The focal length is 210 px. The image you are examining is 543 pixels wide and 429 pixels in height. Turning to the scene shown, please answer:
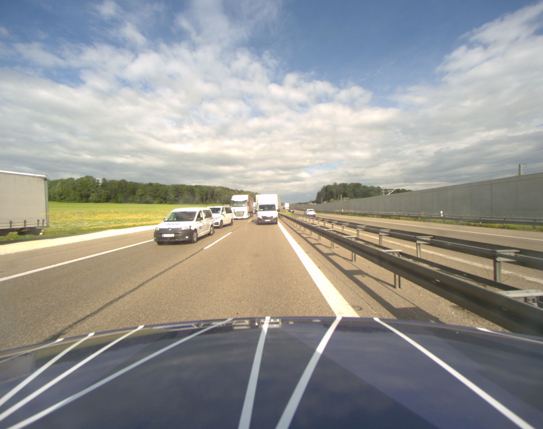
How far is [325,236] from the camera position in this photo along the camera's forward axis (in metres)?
7.24

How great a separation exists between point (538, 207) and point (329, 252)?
83.9ft

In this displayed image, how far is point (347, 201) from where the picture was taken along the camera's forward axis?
2414 inches

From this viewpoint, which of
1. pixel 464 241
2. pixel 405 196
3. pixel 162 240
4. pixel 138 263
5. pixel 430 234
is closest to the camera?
pixel 138 263

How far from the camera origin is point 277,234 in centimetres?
1343

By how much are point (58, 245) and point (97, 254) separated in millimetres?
5829

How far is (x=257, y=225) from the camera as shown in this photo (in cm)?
2152

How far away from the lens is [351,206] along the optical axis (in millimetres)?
58646

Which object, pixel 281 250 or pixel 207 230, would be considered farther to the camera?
pixel 207 230

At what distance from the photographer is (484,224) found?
2019 cm

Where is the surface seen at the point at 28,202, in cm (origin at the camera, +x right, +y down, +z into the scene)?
(-1420, -71, 1206)

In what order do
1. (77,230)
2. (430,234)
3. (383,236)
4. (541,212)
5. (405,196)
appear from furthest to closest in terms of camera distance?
(405,196)
(77,230)
(541,212)
(430,234)
(383,236)

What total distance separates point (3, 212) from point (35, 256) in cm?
550

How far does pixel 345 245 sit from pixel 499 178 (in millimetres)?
29507

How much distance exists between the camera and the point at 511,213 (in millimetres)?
22103

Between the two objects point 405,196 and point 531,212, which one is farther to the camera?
point 405,196

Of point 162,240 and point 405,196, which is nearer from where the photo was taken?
point 162,240

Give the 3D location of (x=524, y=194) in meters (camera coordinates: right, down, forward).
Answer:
(24.63, -1.97, 20.99)

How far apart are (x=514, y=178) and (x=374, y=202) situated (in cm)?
2654

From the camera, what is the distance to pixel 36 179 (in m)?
12.4

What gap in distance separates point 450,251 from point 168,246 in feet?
34.9

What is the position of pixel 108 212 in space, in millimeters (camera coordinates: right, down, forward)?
(-56988, -697, 72645)

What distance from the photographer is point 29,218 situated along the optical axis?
39.6 feet
